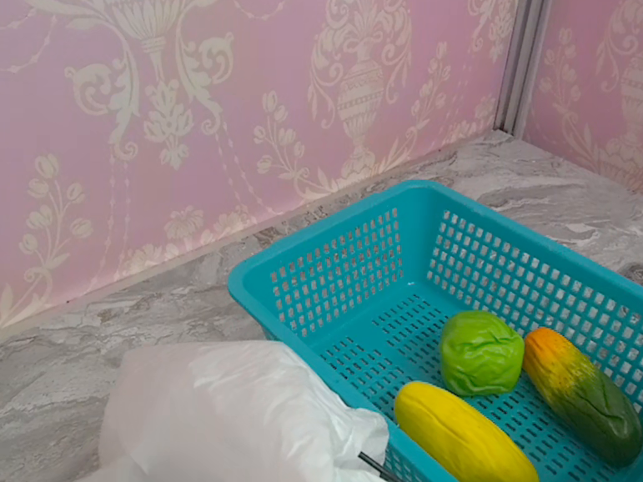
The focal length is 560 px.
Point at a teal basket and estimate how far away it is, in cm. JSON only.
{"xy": [355, 289], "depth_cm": 58.7}
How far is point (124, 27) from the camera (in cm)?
54.2
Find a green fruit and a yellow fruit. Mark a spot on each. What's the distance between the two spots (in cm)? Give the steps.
Green fruit: at (483, 348), depth ~ 47.8 cm
Yellow fruit: at (449, 429), depth ~ 42.5 cm
Offset in the image plane ~ 6.5 cm
Depth offset = 47.8 - 42.5 = 5.3 cm
Distance = sqrt(offset in the image plane**2 + depth offset**2) = sqrt(6.5**2 + 5.3**2) = 8.4 cm
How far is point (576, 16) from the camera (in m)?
0.835
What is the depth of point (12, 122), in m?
0.523
